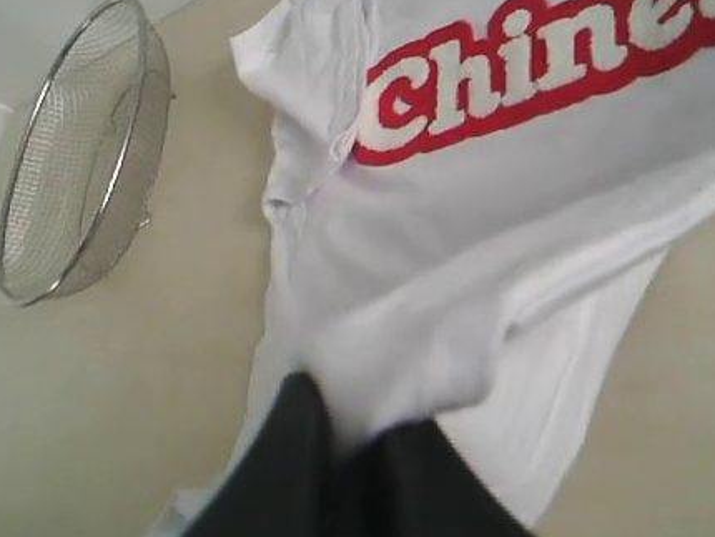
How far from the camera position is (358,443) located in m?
0.10

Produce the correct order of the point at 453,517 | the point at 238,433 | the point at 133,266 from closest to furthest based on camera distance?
the point at 453,517 → the point at 238,433 → the point at 133,266

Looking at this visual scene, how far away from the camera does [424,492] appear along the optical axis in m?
0.09

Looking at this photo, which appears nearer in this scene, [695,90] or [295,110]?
[695,90]

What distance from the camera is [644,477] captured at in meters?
0.34

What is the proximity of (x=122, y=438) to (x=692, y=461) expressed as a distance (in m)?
0.41

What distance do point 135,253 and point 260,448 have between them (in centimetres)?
62.2

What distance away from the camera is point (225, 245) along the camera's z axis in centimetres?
60.1

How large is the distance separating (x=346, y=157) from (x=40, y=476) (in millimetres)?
377

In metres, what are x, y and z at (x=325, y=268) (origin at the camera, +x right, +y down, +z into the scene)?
(-0.020, 0.000, 0.499)

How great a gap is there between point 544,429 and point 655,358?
56 mm

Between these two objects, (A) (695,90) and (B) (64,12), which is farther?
(B) (64,12)

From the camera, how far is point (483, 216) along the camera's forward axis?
422 millimetres

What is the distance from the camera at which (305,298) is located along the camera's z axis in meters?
0.50

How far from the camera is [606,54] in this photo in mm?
400

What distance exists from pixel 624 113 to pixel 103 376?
454mm

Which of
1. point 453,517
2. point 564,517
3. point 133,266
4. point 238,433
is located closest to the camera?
point 453,517

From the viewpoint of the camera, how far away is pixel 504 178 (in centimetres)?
42.1

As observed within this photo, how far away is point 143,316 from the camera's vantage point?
64.6 cm

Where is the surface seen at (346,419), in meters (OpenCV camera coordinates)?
(-0.001, 0.018, 0.102)

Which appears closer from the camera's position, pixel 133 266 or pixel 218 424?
pixel 218 424

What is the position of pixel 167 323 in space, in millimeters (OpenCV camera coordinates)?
(-143, 41, 619)

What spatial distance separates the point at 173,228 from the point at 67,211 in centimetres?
17.4
